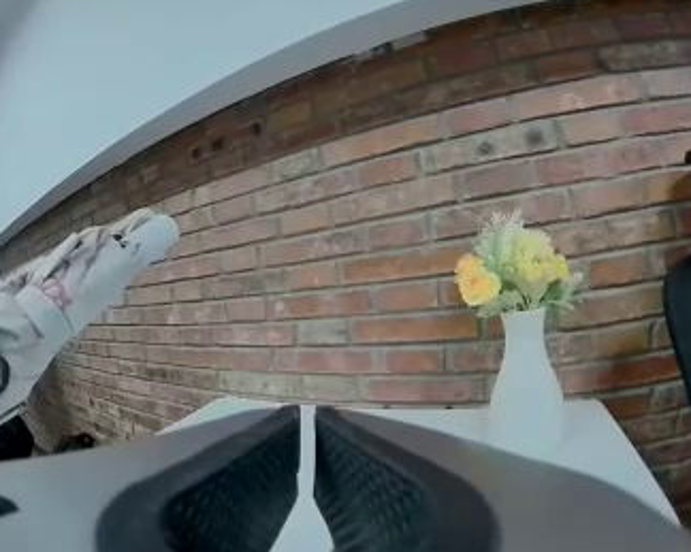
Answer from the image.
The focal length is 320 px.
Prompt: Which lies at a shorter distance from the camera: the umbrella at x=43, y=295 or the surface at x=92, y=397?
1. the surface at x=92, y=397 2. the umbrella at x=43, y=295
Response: 2

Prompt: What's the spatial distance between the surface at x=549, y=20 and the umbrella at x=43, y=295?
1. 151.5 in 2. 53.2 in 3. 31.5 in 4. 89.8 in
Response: 3

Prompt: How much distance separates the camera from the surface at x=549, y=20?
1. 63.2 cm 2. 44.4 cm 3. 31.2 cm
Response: 2

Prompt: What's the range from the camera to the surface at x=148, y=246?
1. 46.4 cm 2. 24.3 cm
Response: 2

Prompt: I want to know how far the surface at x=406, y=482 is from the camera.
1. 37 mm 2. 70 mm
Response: 2

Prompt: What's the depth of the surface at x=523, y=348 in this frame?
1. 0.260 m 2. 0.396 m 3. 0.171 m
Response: 2

